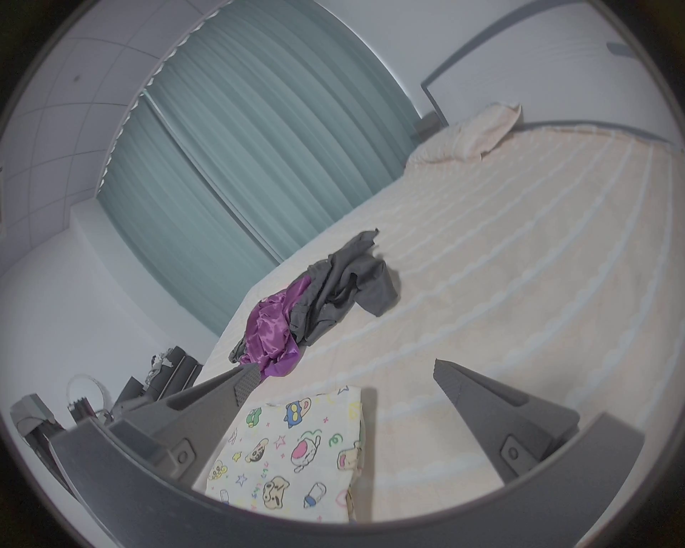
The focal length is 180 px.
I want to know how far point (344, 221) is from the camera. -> 1.07 metres
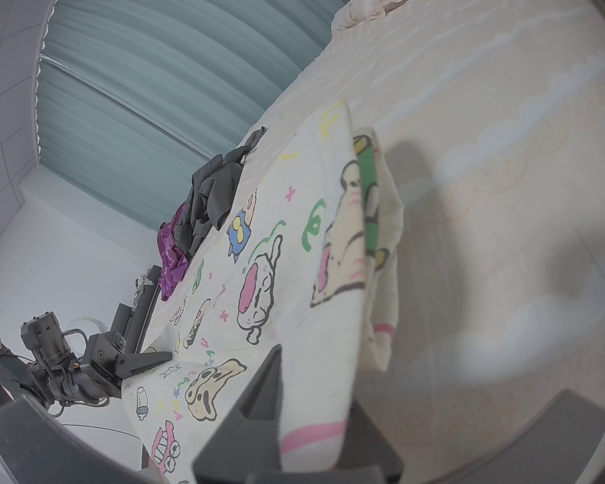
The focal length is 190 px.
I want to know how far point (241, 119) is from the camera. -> 1.34 metres
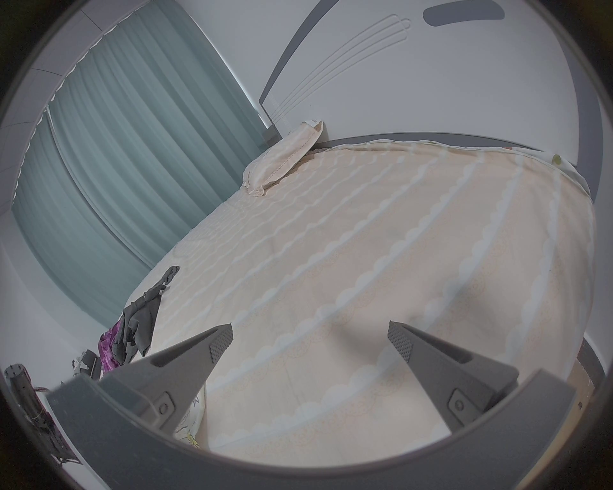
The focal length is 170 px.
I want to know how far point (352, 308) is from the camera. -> 0.16 metres
